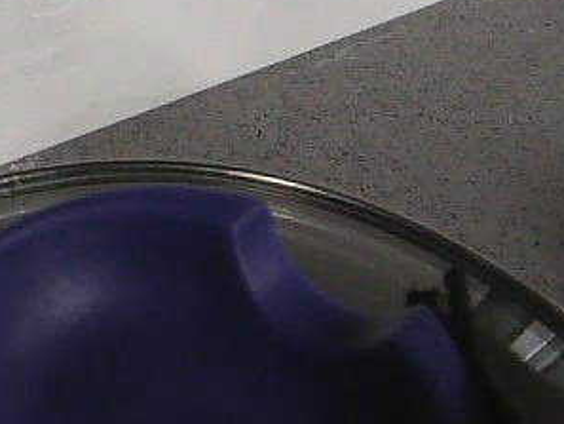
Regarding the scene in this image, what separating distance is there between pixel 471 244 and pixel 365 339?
0.31 meters

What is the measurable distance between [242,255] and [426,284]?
0.07 m

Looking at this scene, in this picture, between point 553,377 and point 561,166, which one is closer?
point 553,377

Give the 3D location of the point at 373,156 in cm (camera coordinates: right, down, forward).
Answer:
(4.2, -2.6, 43.9)

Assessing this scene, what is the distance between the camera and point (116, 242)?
10.8 centimetres

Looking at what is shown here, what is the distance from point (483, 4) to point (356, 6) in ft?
0.28

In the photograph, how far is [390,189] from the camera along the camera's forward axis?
425mm

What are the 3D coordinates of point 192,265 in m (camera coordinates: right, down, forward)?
(-0.010, 0.006, 0.108)

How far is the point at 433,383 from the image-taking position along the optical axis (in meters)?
0.10

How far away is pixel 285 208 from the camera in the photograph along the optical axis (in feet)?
0.61

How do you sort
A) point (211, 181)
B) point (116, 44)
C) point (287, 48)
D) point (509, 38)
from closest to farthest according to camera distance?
point (211, 181), point (116, 44), point (287, 48), point (509, 38)

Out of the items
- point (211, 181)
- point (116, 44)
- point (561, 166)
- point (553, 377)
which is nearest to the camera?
point (553, 377)

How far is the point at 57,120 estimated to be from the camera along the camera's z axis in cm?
41.6

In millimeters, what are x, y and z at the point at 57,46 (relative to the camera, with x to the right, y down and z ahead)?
(-96, -70, 390)

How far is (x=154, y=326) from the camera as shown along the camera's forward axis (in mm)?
106

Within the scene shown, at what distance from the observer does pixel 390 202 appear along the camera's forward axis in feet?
1.37

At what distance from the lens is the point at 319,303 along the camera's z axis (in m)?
0.11

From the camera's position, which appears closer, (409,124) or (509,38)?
(409,124)

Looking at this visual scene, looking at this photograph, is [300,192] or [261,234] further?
[300,192]

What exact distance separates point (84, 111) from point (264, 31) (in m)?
0.11

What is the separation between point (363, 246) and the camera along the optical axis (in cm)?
18.2

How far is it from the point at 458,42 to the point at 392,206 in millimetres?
142

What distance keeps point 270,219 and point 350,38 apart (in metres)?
0.41
